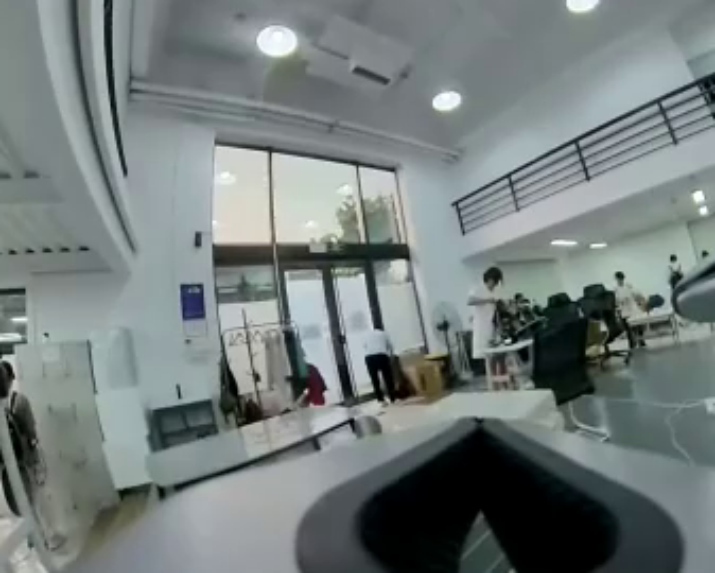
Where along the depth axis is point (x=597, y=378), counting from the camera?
About 3.00 m.
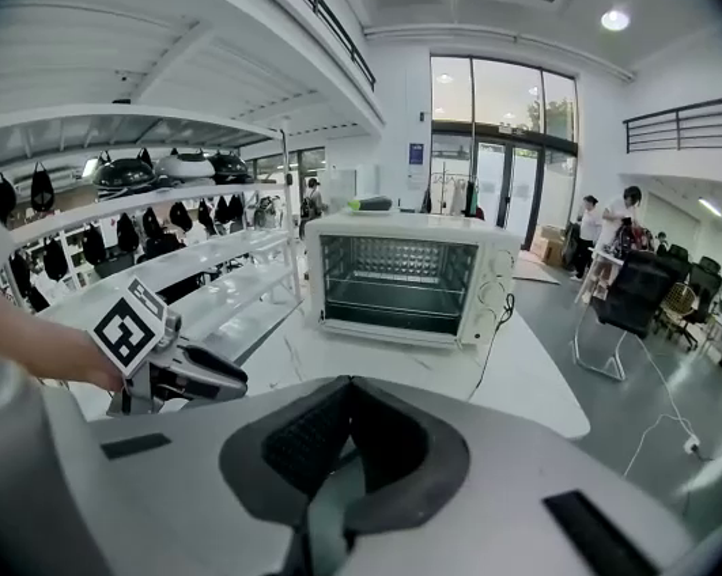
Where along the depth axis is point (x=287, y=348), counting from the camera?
About 0.45 m.
